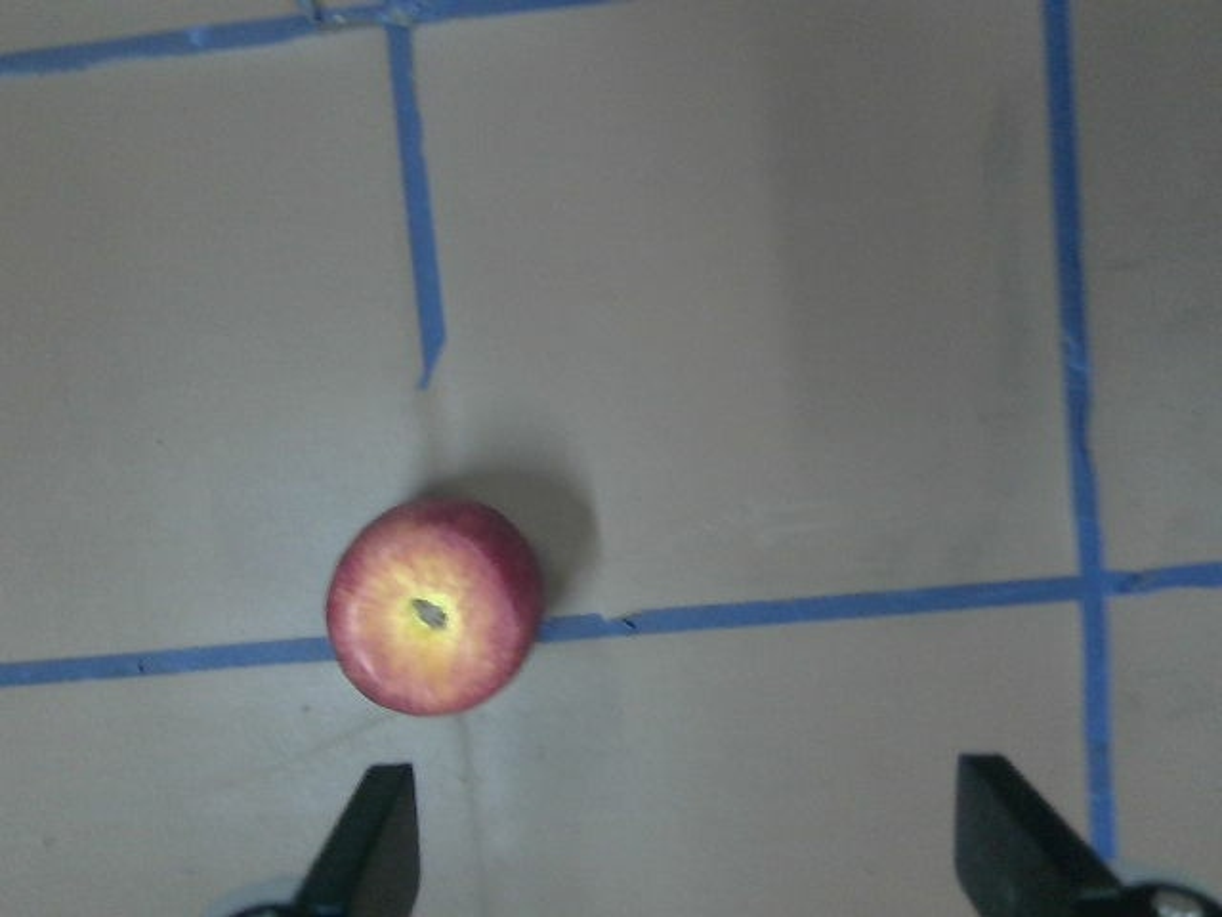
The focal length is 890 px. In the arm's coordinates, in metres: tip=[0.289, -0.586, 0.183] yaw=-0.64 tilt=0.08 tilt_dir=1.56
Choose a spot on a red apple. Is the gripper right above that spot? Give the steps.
Red apple: at (434, 600)
Where the gripper would land: (670, 583)
Error right in the image: about -0.077 m
Error up in the image: about 0.006 m
Image right, in the arm's axes = (cos(yaw), sin(yaw)) = (cos(-0.64), sin(-0.64)) = (0.802, -0.597)
Image up, in the arm's axes = (-sin(yaw), cos(yaw)) = (0.597, 0.802)
Move = error right * image right + error up * image up = -0.077 * (0.802, -0.597) + 0.006 * (0.597, 0.802) = (-0.058, 0.051) m
Goal = tip + move = (0.289, -0.586) + (-0.058, 0.051) = (0.231, -0.535) m
Length of the move = sqrt((-0.058)^2 + 0.051^2) = 0.077 m
Lined up (within 0.02 m)? 0.077 >= 0.02, so no
